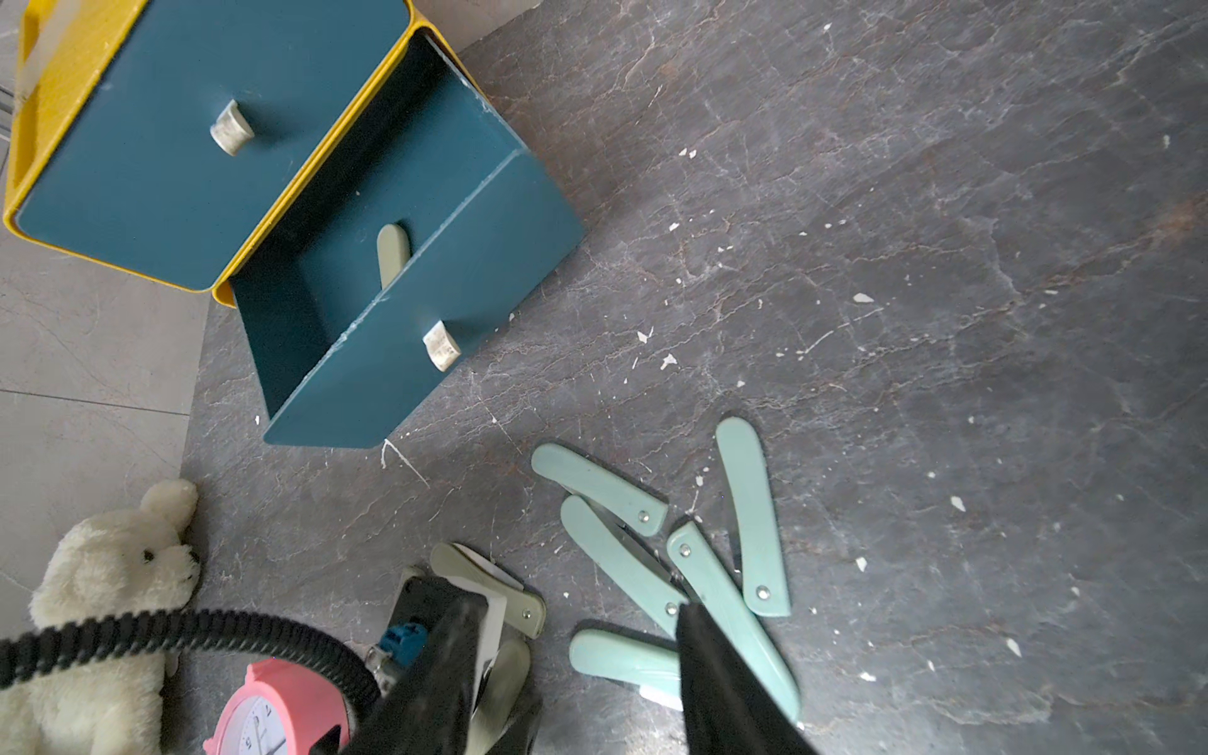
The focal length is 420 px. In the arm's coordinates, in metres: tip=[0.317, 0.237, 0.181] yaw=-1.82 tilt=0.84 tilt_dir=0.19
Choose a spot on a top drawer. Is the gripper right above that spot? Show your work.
Top drawer: pixel (140, 197)
Spot straight below the gripper: (708, 554)
Gap right in the picture: about -0.213 m
Gap up in the picture: about 0.151 m
Picture right, in the arm's axes = (cos(yaw), sin(yaw)) = (cos(-1.82), sin(-1.82)) = (-0.247, -0.969)
Picture up, in the arm's axes = (-sin(yaw), cos(yaw)) = (0.969, -0.247)
Move = gap right * picture right + gap up * picture up = -0.213 * (-0.247, -0.969) + 0.151 * (0.969, -0.247) = (0.199, 0.169) m
New position = tip + move = (0.317, 0.237) + (0.199, 0.169) = (0.516, 0.406) m
Distance to move = sqrt(0.199^2 + 0.169^2) = 0.261 m
Lined up (within 0.02 m)? 0.261 >= 0.02, so no
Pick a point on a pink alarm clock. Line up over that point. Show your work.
Pink alarm clock: pixel (287, 706)
Spot straight below the gripper: (708, 554)
Gap right in the picture: about -0.303 m
Gap up in the picture: about -0.108 m
Picture right, in the arm's axes = (cos(yaw), sin(yaw)) = (cos(-1.82), sin(-1.82)) = (-0.247, -0.969)
Picture up, in the arm's axes = (-sin(yaw), cos(yaw)) = (0.969, -0.247)
Move = gap right * picture right + gap up * picture up = -0.303 * (-0.247, -0.969) + (-0.108) * (0.969, -0.247) = (-0.030, 0.320) m
New position = tip + move = (0.317, 0.237) + (-0.030, 0.320) = (0.287, 0.557) m
Distance to move = sqrt((-0.030)^2 + 0.320^2) = 0.321 m
Lined up to begin with (within 0.02 m)? 0.321 >= 0.02, so no
